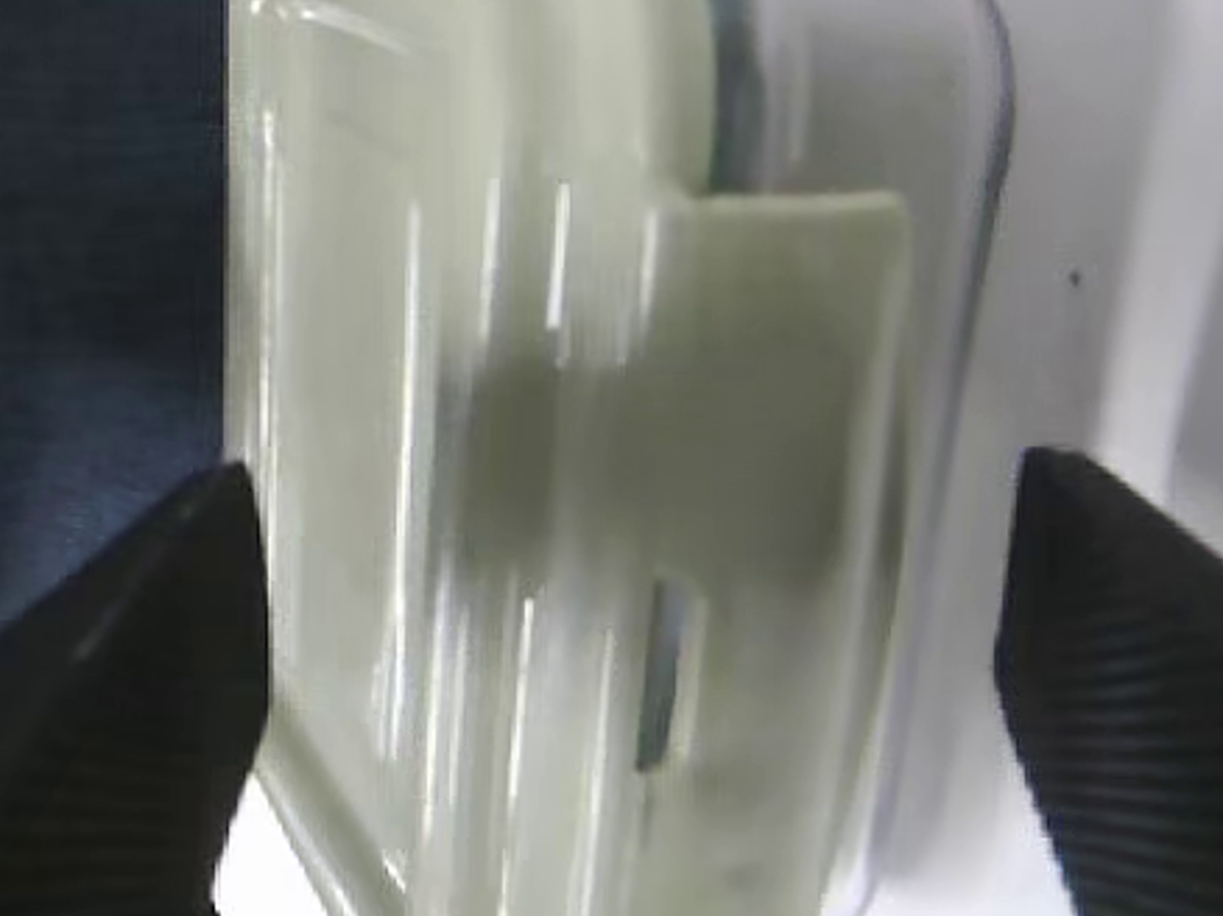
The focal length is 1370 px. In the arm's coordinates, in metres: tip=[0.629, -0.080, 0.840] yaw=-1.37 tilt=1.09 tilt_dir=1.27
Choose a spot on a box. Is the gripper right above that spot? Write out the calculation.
Box: pixel (526, 478)
Where the gripper would land: (632, 549)
Error right in the picture ≈ -0.006 m
Error up in the picture ≈ 0.006 m
Picture right, in the arm's axes = (cos(yaw), sin(yaw)) = (cos(-1.37), sin(-1.37)) = (0.199, -0.980)
Picture up, in the arm's axes = (-sin(yaw), cos(yaw)) = (0.980, 0.199)
Move = error right · picture right + error up · picture up = -0.006 · (0.199, -0.980) + 0.006 · (0.980, 0.199) = (0.005, 0.007) m
Target = tip + move = (0.629, -0.080) + (0.005, 0.007) = (0.634, -0.073) m
Length of the move = √(0.005² + 0.007²) = 0.009 m
Lined up (within 0.02 m)? 0.009 < 0.02, so yes
